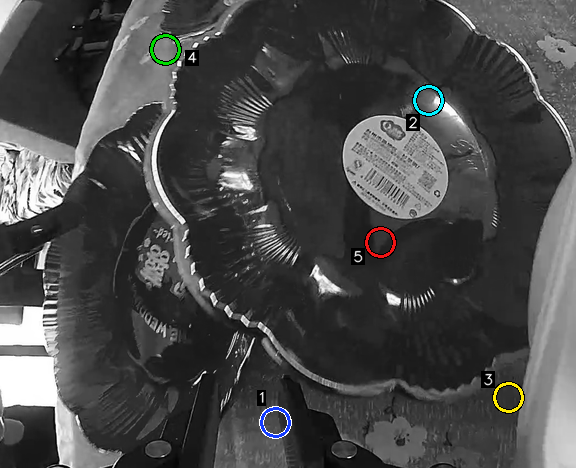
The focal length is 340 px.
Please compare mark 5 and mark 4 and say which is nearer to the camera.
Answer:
mark 5
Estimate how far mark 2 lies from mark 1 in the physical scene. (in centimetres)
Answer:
18.1 cm
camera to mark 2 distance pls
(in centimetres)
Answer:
15.5 cm
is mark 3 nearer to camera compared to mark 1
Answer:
yes
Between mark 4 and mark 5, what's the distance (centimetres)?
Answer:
27.7 cm
